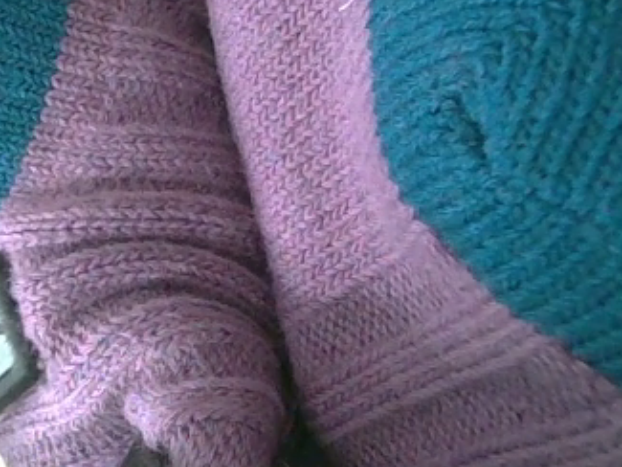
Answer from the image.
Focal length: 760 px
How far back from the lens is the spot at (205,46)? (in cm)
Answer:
9.4
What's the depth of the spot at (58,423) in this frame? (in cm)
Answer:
9.1
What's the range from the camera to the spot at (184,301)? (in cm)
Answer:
8.8
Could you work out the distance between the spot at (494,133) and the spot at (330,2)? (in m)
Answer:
0.024
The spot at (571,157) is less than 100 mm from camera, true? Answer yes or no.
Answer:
Yes
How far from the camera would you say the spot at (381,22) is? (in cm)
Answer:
7.6
